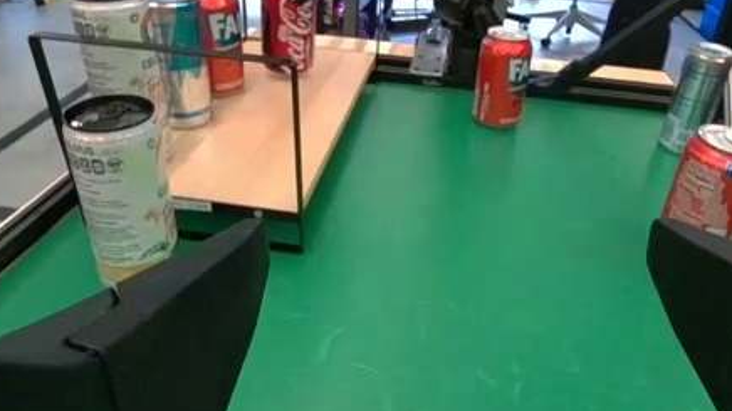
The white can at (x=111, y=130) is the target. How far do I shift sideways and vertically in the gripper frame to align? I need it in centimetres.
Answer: 19.8 cm left, then 4.9 cm down
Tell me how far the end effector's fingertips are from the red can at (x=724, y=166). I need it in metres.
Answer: around 0.414 m
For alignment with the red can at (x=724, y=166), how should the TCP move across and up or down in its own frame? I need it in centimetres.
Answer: 24.6 cm right, then 10.9 cm down
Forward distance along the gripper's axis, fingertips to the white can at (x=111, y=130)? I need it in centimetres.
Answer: around 22.4 cm
